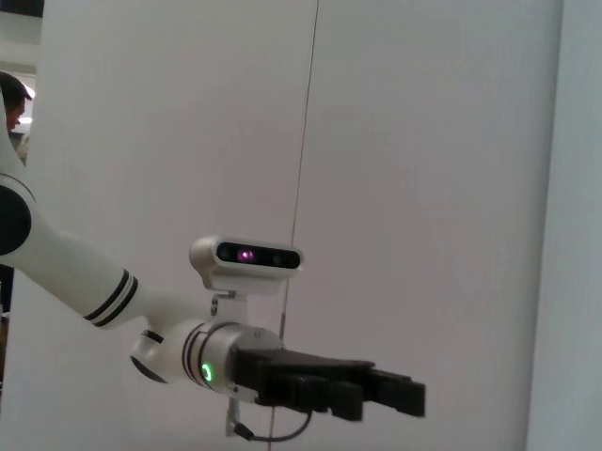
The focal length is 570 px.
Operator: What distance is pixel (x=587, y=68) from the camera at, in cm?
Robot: 76.6 centimeters
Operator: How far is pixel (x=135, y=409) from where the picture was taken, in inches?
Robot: 28.8 inches
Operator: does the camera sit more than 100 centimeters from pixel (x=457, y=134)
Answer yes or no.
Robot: No
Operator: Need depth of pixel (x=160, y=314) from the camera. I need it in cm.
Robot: 50.1 centimeters
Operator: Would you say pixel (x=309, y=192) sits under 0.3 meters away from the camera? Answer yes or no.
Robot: No
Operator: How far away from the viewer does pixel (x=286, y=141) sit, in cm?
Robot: 77.4 centimeters
